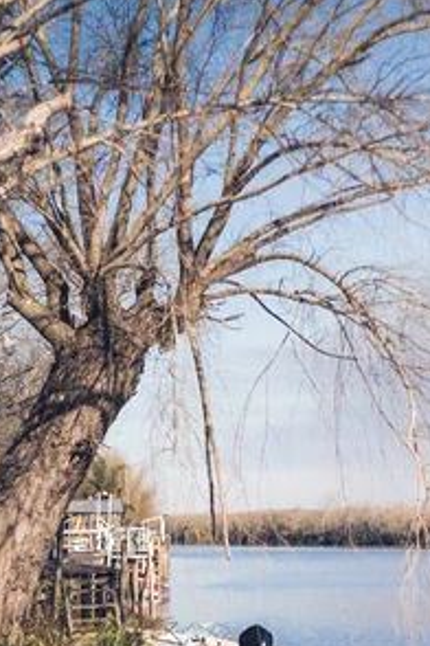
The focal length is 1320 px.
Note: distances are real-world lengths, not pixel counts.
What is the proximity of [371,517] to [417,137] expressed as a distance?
3.37 m

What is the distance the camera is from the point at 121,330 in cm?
1330

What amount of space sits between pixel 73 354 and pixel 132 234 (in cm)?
158

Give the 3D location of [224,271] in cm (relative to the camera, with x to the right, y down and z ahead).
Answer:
(10, -50, 1316)

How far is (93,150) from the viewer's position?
12994mm

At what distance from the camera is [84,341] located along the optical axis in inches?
535

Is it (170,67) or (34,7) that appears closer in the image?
(34,7)

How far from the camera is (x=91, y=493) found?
46.6 m

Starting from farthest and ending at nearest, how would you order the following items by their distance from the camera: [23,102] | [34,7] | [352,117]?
[23,102] → [352,117] → [34,7]

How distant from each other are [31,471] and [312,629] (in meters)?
32.5

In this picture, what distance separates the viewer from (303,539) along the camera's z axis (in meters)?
12.4

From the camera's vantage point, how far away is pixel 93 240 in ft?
44.4

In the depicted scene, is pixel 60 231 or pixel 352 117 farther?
pixel 60 231

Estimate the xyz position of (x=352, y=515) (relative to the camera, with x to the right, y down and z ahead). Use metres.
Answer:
(1.06, 1.48, 10.11)

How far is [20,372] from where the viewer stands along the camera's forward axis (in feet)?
81.2

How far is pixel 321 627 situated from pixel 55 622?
101ft

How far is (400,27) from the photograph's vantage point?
12.9 metres

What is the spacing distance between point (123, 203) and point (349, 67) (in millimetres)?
2771

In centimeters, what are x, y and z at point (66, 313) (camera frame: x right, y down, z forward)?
(-158, -10, 1429)

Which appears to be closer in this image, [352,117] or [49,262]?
[352,117]

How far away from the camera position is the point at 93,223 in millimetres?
13839

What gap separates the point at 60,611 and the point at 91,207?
629 cm

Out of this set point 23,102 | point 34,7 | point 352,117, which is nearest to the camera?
point 34,7
